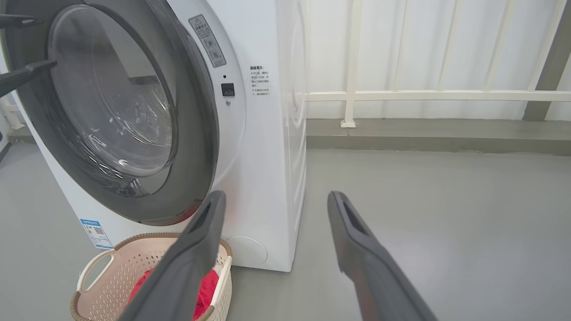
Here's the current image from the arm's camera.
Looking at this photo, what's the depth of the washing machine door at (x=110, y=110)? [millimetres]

553 millimetres

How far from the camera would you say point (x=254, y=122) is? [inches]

18.4 inches

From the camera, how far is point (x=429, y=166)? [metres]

1.155 metres

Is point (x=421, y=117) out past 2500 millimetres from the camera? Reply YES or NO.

NO

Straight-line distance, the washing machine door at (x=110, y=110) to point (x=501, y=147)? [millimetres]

1518 millimetres

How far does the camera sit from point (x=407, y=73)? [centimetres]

134.5 centimetres

